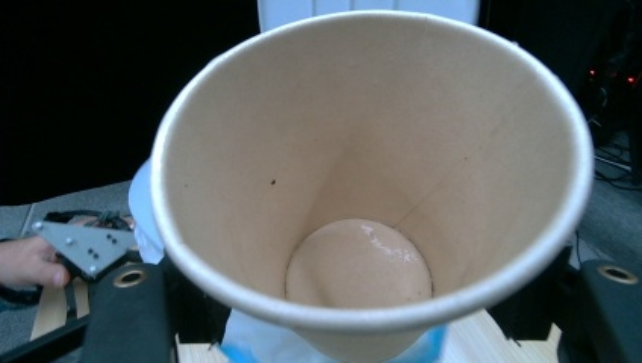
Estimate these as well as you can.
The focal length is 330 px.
the cup located at (364, 152)–the spot at (394, 85) distance: 3.6 centimeters
the spot at (162, 344)–the spot at (206, 312) distance: 2.1 centimeters
the spot at (458, 106)–the spot at (633, 170) distance: 178.6 centimeters
